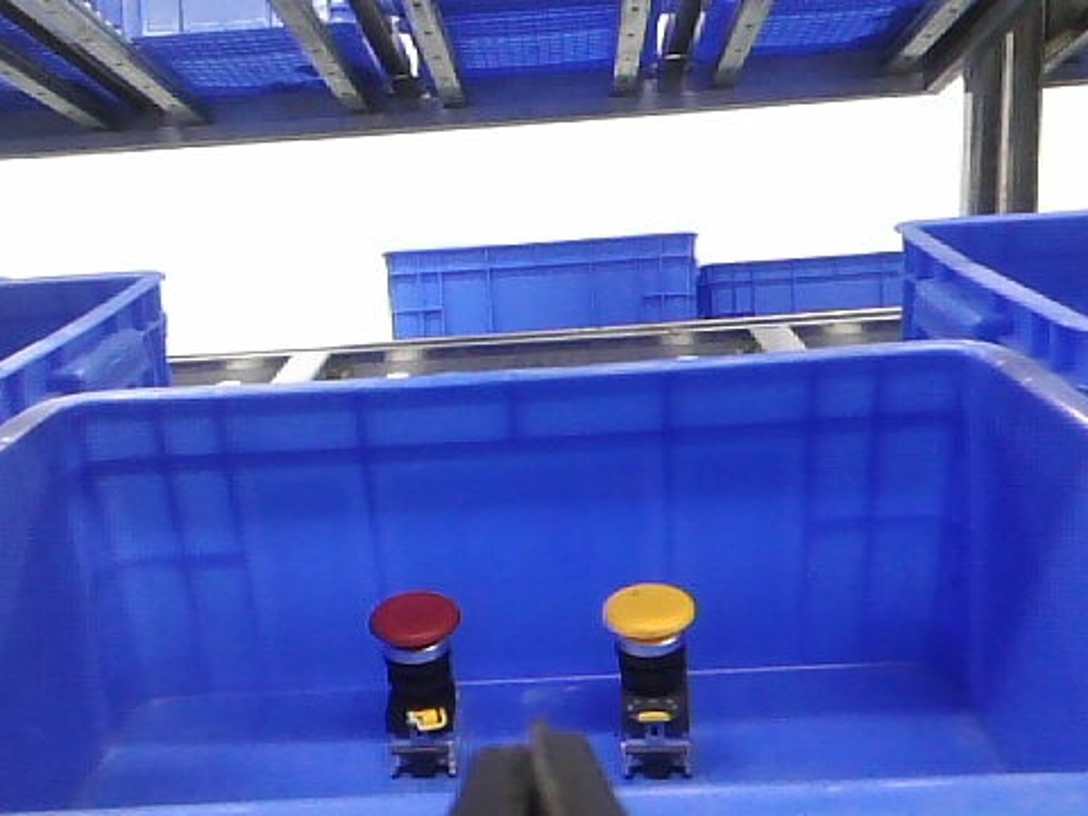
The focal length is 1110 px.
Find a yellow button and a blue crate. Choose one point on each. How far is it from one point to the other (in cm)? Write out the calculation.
Yellow button: pixel (649, 610), depth ≈ 45.3 cm
Blue crate: pixel (604, 282), depth ≈ 145.4 cm
Difference across the image ≈ 35.3 cm
Depth difference = 145.4 − 45.3 = 100.1 cm
Total distance = √(difference across the image² + depth difference²) = √(35.3² + 100.1²) = 106.1 cm
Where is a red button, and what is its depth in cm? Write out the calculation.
Position in the image: (409, 622)
Opposite edges: (370, 621), (459, 621)
Size in the image = 459 − 370 = 89 px
Actual size ≈ 3.7 cm
Depth = focal length × actual size ÷ size in the image = 1110 × 3.7 ÷ 89 = 46.1 cm
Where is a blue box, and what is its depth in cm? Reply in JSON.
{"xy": [112, 334], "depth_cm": 69.1}
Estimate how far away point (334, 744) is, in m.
0.509
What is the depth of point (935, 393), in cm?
48.7
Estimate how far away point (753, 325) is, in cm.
114.1
